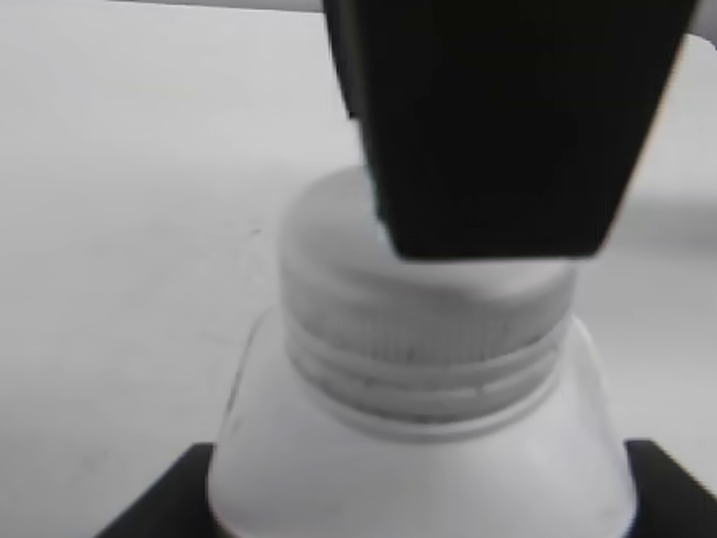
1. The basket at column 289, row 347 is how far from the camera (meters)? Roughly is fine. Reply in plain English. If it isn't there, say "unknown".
unknown
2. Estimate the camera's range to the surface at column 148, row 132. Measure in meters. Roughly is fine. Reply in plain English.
0.41 m or so.
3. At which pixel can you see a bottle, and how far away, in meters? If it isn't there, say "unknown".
column 420, row 522, 0.09 m
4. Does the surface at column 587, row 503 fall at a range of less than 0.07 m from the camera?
no
